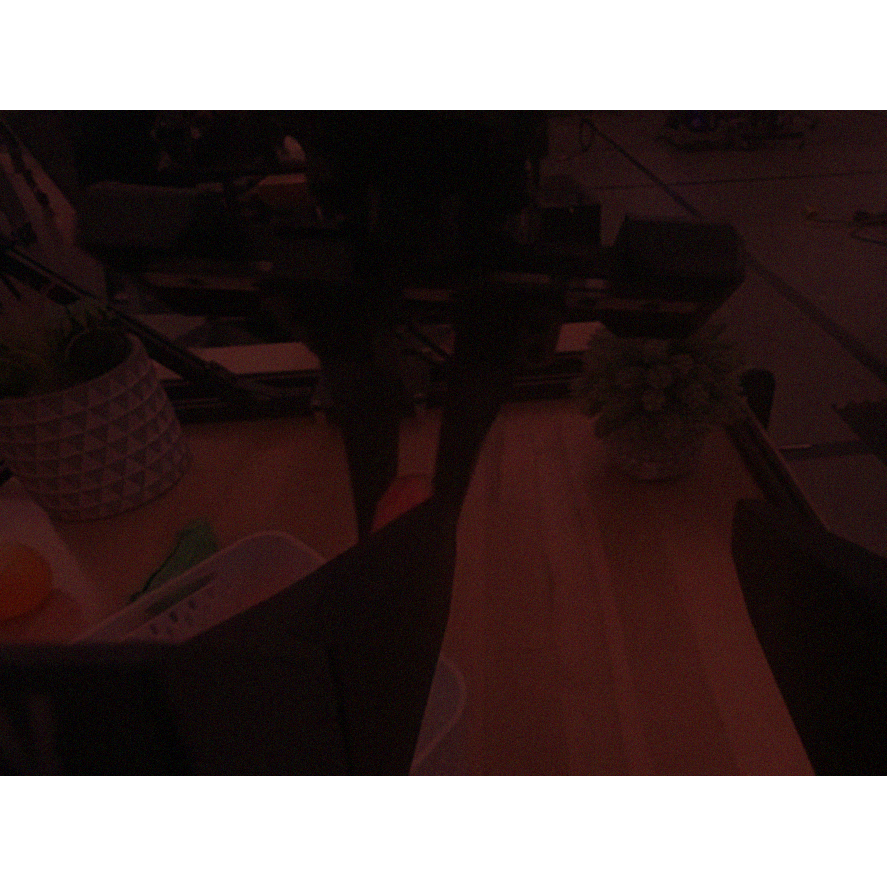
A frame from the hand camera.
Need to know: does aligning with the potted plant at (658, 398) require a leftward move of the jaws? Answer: No
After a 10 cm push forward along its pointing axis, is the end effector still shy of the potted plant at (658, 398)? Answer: Yes
